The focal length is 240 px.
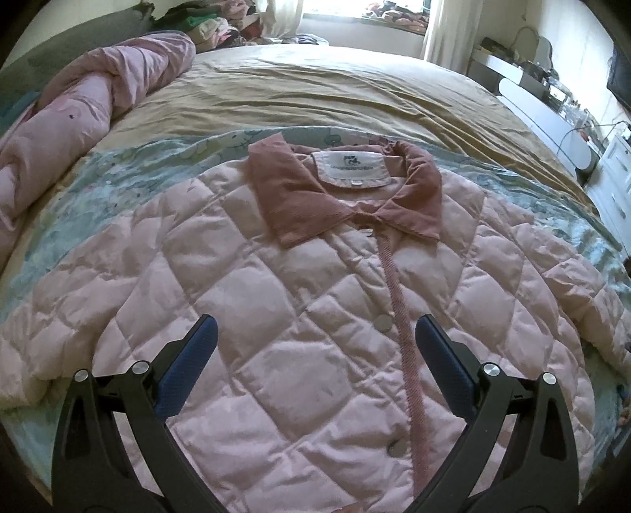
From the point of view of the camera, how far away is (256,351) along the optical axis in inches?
6.53

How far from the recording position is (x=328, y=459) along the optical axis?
0.116 meters

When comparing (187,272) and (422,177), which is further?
(422,177)

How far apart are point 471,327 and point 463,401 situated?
5.80 inches

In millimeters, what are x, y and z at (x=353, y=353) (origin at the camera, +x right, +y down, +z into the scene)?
(28, 75, 166)

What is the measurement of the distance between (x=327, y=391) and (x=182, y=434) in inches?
4.42

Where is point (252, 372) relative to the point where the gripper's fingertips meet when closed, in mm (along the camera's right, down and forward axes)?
(-45, 52, 25)

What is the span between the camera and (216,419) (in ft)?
0.425

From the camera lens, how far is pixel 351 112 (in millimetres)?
425

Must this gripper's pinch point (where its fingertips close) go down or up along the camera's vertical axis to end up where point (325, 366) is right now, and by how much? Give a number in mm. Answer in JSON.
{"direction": "down", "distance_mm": 46}

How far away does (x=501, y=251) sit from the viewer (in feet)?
0.725

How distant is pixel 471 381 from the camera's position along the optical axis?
61 millimetres

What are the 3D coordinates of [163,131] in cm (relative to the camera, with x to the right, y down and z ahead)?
(-32.1, -25.5, 39.6)

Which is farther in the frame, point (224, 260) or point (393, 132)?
point (393, 132)

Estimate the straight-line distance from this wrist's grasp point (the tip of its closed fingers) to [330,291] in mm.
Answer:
65

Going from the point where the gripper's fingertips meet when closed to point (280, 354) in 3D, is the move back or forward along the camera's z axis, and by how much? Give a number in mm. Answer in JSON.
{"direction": "forward", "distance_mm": 34}

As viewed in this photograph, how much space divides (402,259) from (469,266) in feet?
0.254

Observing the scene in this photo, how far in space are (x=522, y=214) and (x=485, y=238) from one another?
11.2 centimetres

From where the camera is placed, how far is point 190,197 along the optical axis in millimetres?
237

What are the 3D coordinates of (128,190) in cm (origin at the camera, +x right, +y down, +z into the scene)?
(-30.3, -10.0, 29.8)

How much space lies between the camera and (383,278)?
20.4 centimetres

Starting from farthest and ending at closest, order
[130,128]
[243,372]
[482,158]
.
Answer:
1. [130,128]
2. [482,158]
3. [243,372]

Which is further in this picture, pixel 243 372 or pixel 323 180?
pixel 323 180

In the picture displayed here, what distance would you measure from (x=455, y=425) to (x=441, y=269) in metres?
0.144

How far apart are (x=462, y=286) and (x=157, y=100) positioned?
875mm

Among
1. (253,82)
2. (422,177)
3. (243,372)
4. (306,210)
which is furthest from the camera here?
(253,82)

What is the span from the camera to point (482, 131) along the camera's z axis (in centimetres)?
43.9
